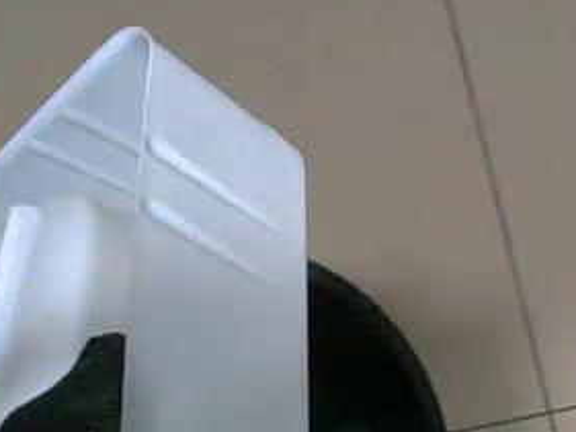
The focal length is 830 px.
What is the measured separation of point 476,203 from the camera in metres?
0.669

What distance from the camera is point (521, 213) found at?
0.664m

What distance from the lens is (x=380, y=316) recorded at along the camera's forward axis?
1.609 ft

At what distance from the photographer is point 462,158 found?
0.680m

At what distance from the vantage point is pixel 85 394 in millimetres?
92

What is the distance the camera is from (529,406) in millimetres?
613

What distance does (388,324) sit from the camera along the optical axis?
488mm

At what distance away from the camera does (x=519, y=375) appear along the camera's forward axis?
0.622 meters

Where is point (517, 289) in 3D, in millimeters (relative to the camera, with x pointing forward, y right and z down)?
(644, 186, 59)

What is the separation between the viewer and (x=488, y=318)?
639 mm
